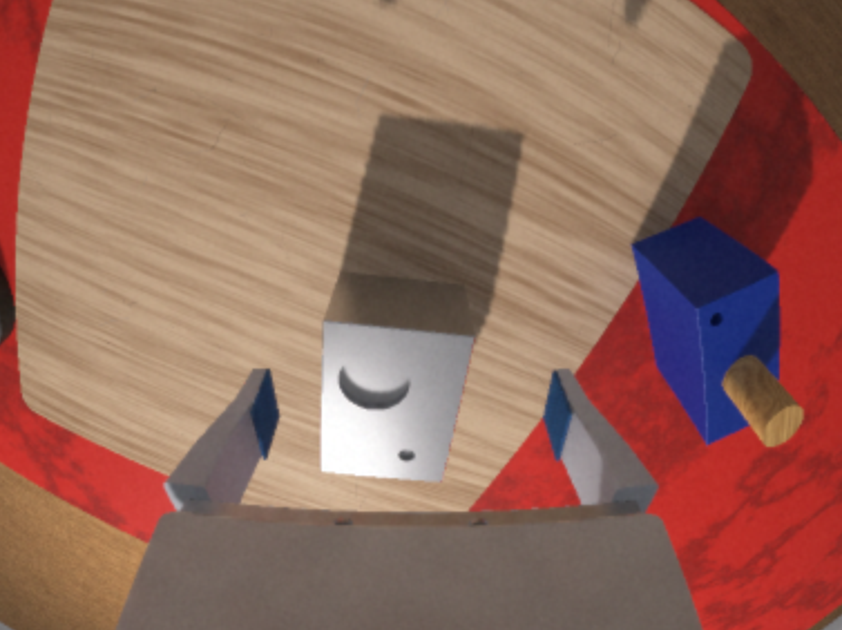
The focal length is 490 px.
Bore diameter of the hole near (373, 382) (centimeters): 3.3
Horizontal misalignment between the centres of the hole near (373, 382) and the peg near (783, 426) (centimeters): 17.7
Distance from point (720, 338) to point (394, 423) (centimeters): 15.9
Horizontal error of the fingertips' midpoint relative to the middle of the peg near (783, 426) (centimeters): 15.9
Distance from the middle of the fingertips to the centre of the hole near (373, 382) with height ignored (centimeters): 3.1
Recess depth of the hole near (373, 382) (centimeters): 0.5
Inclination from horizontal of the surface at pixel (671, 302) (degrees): 90
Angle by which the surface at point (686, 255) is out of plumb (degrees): 0
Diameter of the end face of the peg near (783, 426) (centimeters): 2.3
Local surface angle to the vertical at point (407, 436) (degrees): 89
